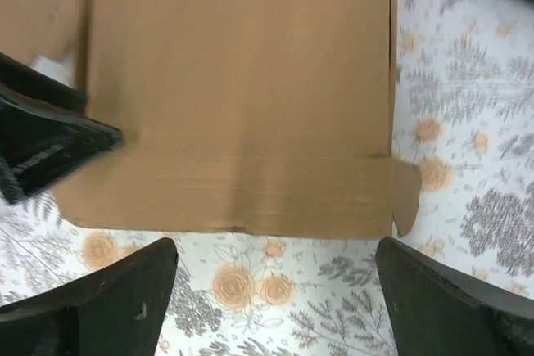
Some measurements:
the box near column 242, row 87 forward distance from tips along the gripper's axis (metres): 0.164
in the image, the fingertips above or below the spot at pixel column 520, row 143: below
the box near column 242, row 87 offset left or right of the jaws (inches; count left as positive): 1.1
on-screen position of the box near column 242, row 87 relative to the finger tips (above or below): above
